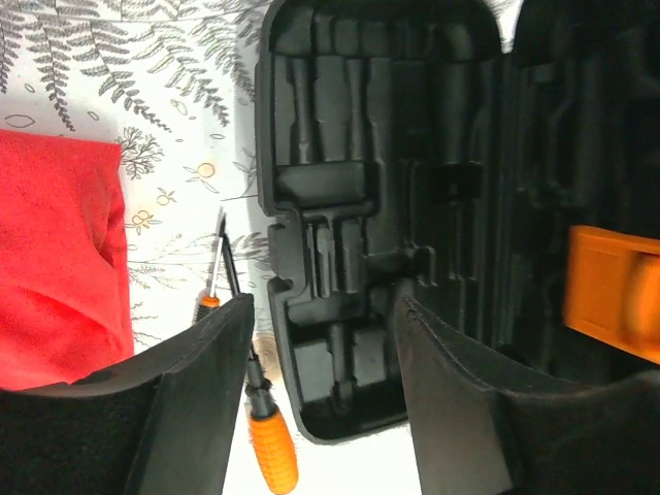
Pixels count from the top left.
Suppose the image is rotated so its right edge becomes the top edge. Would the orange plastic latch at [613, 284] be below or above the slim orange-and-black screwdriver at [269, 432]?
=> Above.
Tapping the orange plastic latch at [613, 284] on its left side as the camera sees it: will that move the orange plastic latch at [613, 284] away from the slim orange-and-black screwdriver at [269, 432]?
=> Yes.
